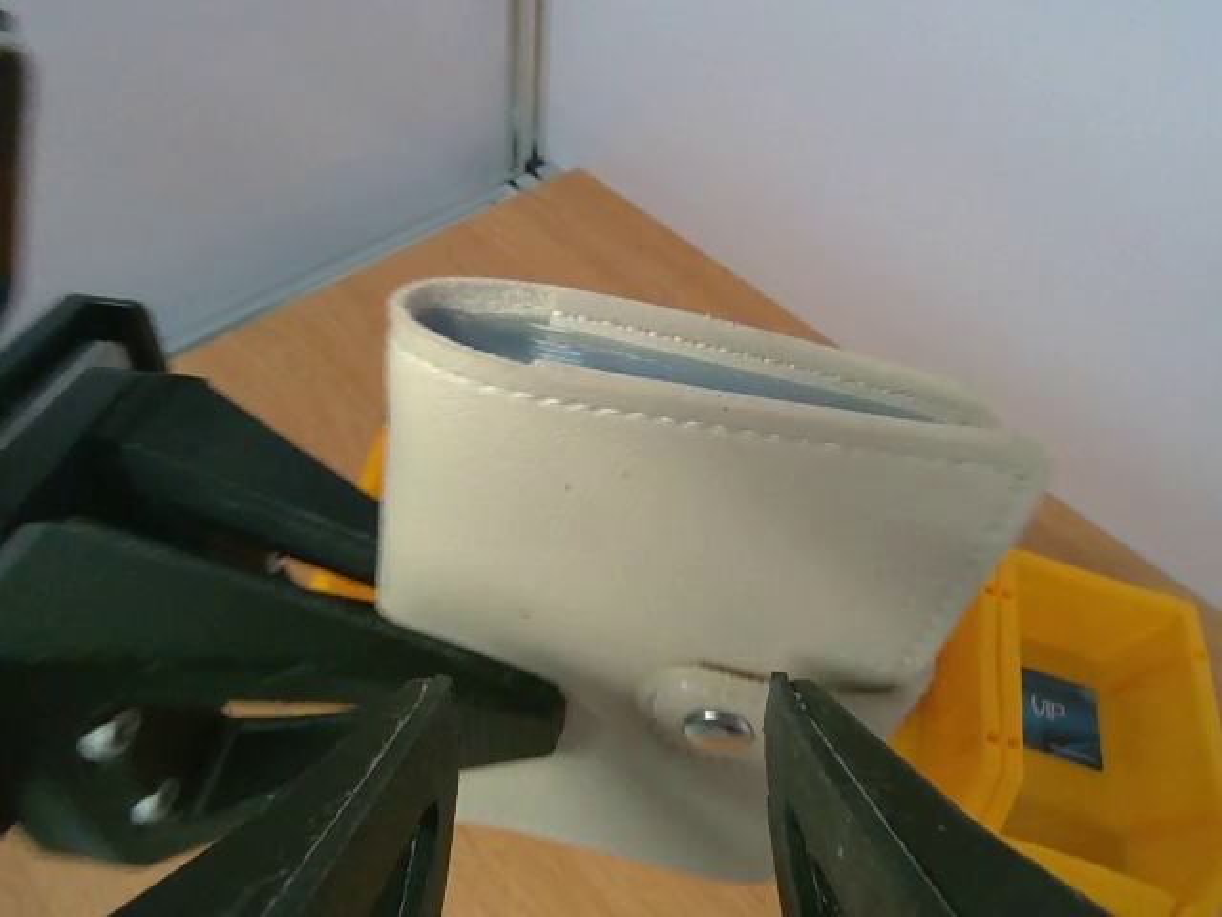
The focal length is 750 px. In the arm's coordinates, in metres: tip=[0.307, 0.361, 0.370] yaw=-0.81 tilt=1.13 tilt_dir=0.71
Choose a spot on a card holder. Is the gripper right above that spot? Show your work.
Card holder: pixel (659, 507)
Going straight down, the gripper lands at: (584, 809)
Offset right in the image ≈ 0.004 m
Offset up in the image ≈ 0.018 m
Image right, in the arm's axes = (cos(yaw), sin(yaw)) = (cos(-0.81), sin(-0.81)) = (0.689, -0.724)
Image up, in the arm's axes = (-sin(yaw), cos(yaw)) = (0.724, 0.689)
Move = offset right × image right + offset up × image up = 0.004 × (0.689, -0.724) + 0.018 × (0.724, 0.689) = (0.016, 0.010) m
Goal = tip + move = (0.307, 0.361) + (0.016, 0.010) = (0.323, 0.371) m
Length of the move = √(0.016² + 0.010²) = 0.019 m
Lined up (within 0.02 m)? 0.019 < 0.02, so yes
